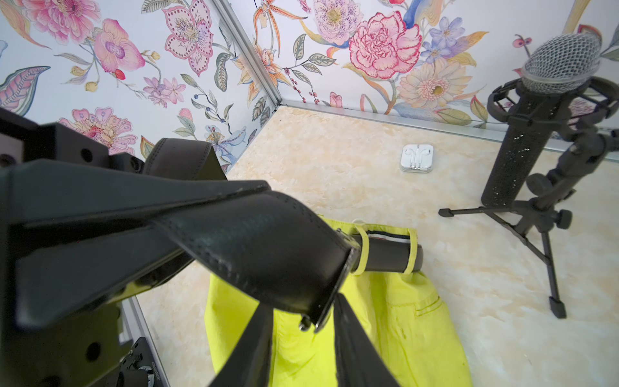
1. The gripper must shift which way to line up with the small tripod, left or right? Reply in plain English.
Should be right.
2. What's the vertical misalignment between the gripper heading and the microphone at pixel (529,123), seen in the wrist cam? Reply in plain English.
Go 42 mm up.
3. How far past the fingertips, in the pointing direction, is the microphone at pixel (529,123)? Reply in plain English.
It's 166 mm.
